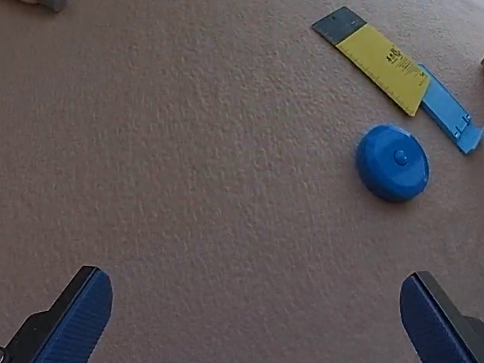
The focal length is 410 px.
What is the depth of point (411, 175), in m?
0.24
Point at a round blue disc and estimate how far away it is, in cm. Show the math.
Location: (389, 157)
Edge pixels: (369, 130), (413, 196)
Size in pixels = √((413 − 369)² + (196 − 130)²) = 79 px
Actual size ≈ 4.9 cm
Depth = focal length × actual size ÷ size in pixels = 410 × 4.9 ÷ 79 = 25.4 cm
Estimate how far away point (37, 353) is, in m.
0.07
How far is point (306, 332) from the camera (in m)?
0.19
